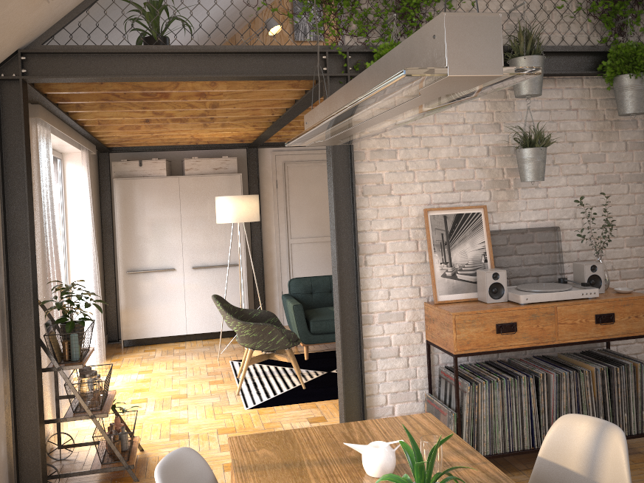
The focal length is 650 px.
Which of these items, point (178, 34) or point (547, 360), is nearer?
point (547, 360)

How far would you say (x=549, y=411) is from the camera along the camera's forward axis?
3848 mm

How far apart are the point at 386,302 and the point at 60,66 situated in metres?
2.32

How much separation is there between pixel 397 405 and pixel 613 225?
1793 millimetres

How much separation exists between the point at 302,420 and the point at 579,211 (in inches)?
97.1

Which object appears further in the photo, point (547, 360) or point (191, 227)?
point (191, 227)

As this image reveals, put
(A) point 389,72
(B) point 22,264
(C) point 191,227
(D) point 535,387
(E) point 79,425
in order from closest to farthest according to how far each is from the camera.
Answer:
(A) point 389,72, (B) point 22,264, (D) point 535,387, (E) point 79,425, (C) point 191,227

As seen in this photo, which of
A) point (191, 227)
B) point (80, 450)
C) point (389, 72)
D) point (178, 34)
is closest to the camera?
point (389, 72)

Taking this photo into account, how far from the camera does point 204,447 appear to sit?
177 inches

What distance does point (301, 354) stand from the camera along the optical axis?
7.00 metres

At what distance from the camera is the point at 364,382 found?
155 inches

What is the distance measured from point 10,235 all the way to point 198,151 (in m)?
4.98

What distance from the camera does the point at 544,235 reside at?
423 centimetres

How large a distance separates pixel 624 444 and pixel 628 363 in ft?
6.35

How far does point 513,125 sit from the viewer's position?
4.17 meters

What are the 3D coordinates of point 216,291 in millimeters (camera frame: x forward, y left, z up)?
(7946, 1276, -599)

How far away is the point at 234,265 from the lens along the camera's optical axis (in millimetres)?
7947

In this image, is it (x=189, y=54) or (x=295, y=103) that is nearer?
(x=189, y=54)

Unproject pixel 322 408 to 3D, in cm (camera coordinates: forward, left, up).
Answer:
(520, -1, -130)

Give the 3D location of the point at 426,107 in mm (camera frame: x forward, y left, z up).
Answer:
(1552, -249, 321)

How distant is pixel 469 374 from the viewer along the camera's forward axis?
154 inches

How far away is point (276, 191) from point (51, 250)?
4212mm

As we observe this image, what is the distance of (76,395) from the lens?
12.7 ft
